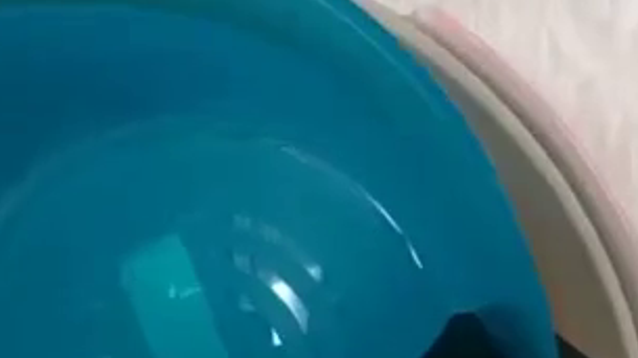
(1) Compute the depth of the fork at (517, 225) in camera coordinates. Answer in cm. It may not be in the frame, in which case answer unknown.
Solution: unknown
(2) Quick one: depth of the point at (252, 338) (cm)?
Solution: Roughly 12.0 centimetres.
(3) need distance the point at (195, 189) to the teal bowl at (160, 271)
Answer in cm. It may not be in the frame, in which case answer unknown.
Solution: Roughly 1.5 centimetres.
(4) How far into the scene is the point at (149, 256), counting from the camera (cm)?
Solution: Roughly 12.2 centimetres.
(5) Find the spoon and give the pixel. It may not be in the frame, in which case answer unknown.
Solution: unknown
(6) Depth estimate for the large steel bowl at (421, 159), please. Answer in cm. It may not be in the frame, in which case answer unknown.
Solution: unknown
